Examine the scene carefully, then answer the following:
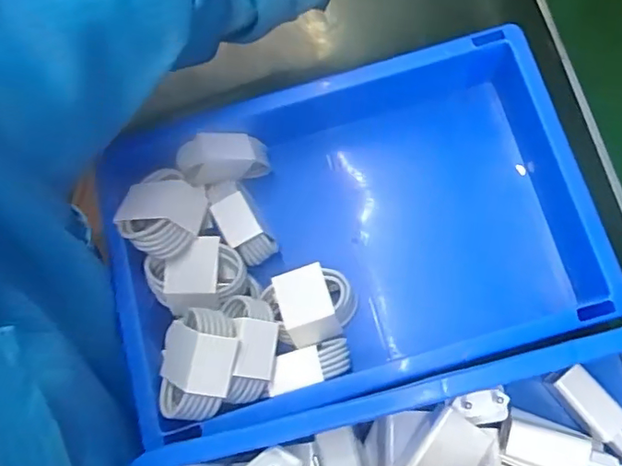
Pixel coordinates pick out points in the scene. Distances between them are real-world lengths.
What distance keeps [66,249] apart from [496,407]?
259 millimetres

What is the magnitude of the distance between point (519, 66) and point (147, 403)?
0.33 m

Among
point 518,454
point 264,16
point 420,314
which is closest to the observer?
point 518,454

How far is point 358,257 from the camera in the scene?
399 mm

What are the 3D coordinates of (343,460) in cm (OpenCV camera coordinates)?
(2.0, 13.2, 31.3)

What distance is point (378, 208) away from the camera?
0.41 meters

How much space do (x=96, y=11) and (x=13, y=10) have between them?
0.115ft

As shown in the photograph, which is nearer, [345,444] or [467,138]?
[345,444]

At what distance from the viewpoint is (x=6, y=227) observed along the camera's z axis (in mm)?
278

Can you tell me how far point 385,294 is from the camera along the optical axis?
387 millimetres

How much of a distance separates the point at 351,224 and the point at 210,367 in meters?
0.15

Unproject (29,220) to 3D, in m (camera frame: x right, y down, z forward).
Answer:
(-0.140, -0.006, 0.291)

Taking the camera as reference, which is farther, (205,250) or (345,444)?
(205,250)

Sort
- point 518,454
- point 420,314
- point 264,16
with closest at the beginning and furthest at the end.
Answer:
1. point 518,454
2. point 264,16
3. point 420,314

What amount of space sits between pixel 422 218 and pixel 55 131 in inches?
9.58

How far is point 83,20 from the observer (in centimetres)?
27.7

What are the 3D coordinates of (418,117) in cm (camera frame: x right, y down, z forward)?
(8.4, -8.9, 40.6)

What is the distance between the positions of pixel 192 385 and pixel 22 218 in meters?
0.13

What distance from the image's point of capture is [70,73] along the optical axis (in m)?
0.29

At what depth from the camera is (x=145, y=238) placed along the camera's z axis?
1.168 ft

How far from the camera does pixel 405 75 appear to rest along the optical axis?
0.40 m

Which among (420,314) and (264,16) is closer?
(264,16)

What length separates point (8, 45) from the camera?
26.3 centimetres
